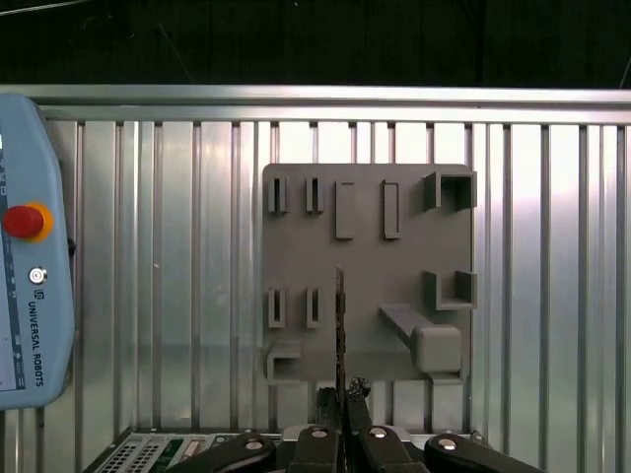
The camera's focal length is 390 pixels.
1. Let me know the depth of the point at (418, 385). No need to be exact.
about 40 centimetres
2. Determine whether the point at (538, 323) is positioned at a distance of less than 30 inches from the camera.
yes
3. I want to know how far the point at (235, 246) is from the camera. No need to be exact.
about 39 centimetres
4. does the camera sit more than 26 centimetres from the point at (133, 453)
yes
